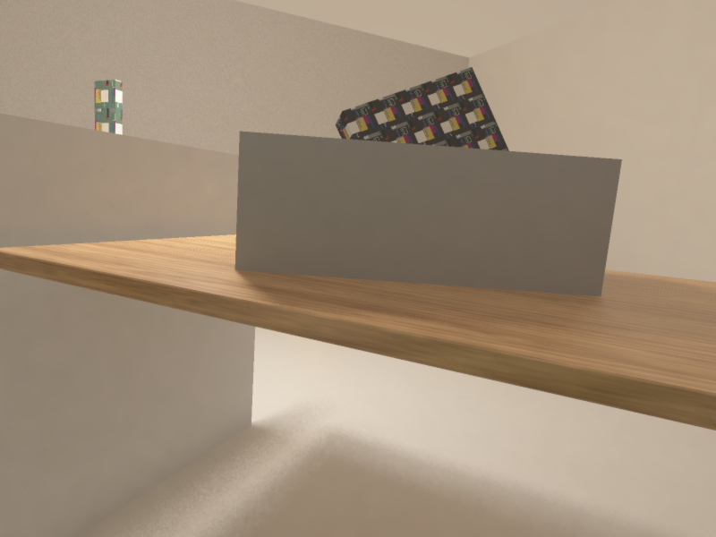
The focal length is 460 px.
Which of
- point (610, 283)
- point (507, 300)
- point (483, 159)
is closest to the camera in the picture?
point (507, 300)

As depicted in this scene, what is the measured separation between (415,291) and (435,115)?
0.362m

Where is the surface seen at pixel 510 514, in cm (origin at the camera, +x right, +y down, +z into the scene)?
(43.9, 70.6, 132.8)

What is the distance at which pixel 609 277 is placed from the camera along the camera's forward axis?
101.4 centimetres

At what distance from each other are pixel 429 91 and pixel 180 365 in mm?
1031

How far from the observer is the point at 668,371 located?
40.2 cm

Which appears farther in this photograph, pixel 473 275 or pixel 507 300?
pixel 473 275

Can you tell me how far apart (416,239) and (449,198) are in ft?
0.273

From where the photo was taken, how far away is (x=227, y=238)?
123.1 centimetres

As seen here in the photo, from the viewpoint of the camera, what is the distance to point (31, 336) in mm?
972

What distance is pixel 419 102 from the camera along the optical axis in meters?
0.848

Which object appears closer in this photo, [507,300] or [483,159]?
[507,300]

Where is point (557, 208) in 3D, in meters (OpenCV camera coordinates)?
(0.317, -0.096, 0.736)

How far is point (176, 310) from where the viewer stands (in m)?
1.323

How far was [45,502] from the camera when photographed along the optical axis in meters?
1.045

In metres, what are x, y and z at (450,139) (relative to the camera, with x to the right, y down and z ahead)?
(0.172, -0.240, 0.856)

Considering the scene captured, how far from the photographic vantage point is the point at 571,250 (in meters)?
0.746

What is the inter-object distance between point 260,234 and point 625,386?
1.784 ft

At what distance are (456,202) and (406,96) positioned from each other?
0.805 ft

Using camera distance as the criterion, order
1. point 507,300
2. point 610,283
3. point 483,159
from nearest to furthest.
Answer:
point 507,300, point 483,159, point 610,283

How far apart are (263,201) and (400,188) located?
21.9 centimetres

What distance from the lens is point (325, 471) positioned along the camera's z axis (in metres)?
1.471
